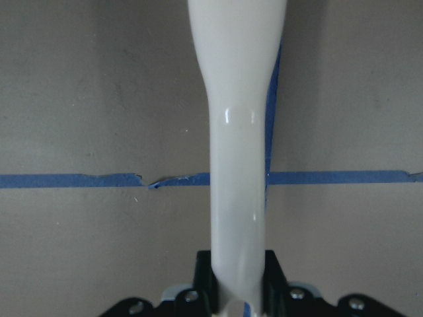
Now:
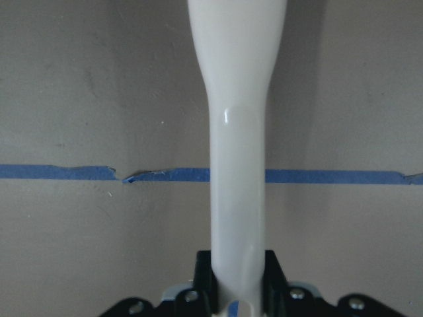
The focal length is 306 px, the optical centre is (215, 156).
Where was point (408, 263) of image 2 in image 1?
[414, 256]
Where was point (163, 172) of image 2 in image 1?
[187, 177]
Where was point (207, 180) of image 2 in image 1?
hidden
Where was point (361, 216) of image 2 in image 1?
[370, 213]
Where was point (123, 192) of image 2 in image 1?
[149, 197]
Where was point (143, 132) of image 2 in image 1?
[168, 140]
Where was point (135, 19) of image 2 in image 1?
[162, 36]
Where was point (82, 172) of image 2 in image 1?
[110, 179]
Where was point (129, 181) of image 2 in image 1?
[155, 186]
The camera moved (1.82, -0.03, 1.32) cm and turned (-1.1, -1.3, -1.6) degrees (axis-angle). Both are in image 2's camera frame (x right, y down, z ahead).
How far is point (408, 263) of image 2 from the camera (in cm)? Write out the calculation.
Same point in image 1: (414, 256)
Lens distortion: small
Without the rotation = (414, 256) rotated by (1.1, 1.3, 1.6) degrees = (420, 257)
Shift in x = 420 - 408 = 12 px
Pixels from centre = 420 - 215 = 205 px
Depth = (focal length × move right - pixels from centre × move ahead) / shift = (306 × 1.82 - 205 × 1.32) / 12 = (556.92 - 270.6) / 12 = 286.32 / 12 = 23.9 cm
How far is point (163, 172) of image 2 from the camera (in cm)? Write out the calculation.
Same point in image 1: (187, 177)
Lens distortion: small
Without the rotation = (187, 177) rotated by (1.1, 1.3, 1.6) degrees = (194, 170)
Shift in x = 194 - 163 = 31 px
Pixels from centre = 194 - 215 = -21 px
Depth = (focal length × move right - pixels from centre × move ahead) / shift = (306 × 1.82 - (-21) × 1.32) / 31 = (556.92 - (-27.72)) / 31 = 584.64 / 31 = 18.9 cm
